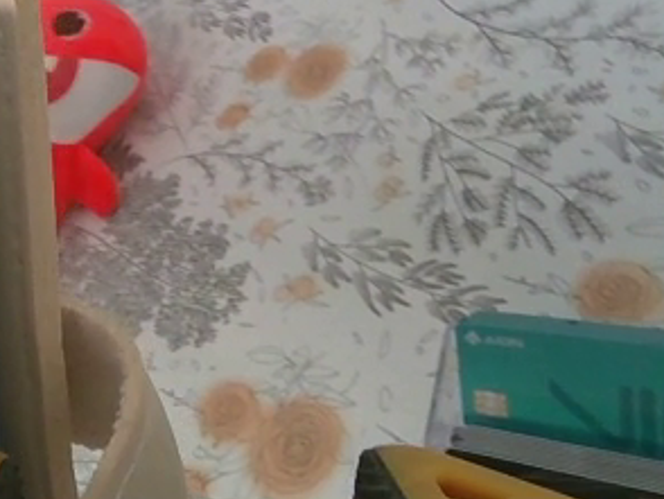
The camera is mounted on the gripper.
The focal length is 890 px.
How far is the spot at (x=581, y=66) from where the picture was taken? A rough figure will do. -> 42 cm.
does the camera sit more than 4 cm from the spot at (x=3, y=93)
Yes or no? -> yes
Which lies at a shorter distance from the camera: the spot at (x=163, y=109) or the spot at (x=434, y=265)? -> The spot at (x=434, y=265) is closest.
